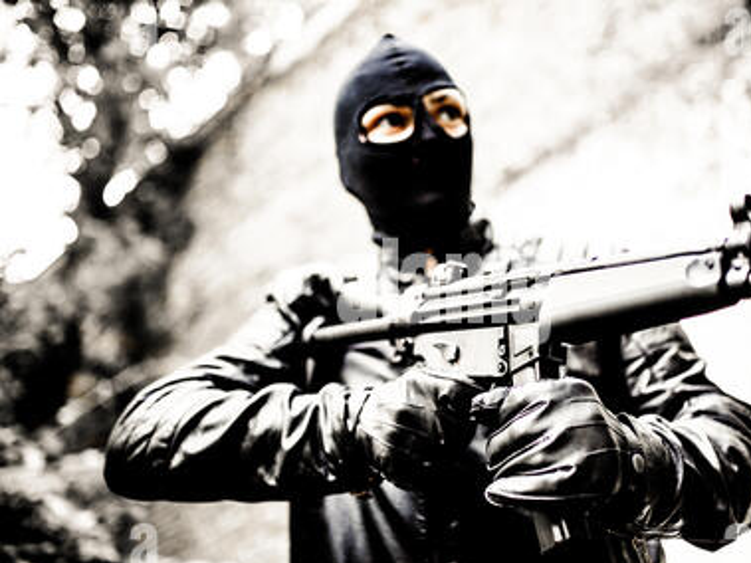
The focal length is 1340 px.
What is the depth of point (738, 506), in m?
1.558
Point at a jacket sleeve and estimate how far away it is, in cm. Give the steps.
Location: (238, 423)
Opposite edges: (106, 460), (345, 393)
Size in pixels = √((345 - 106)² + (460 - 393)²) = 248 px
Physical size ≈ 30.5 cm
Depth = focal length × physical size / size in pixels = 1340 × 30.5 / 248 = 164.8 cm
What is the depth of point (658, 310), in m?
1.389
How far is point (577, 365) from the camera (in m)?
1.717
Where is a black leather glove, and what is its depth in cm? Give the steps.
Location: (575, 454)
Opposite edges: (472, 417), (678, 486)
Size in pixels = √((678 - 472)² + (486 - 417)²) = 217 px
Physical size ≈ 22.7 cm
Depth = focal length × physical size / size in pixels = 1340 × 22.7 / 217 = 140.2 cm
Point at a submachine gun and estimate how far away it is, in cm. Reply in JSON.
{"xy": [557, 312], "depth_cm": 147.7}
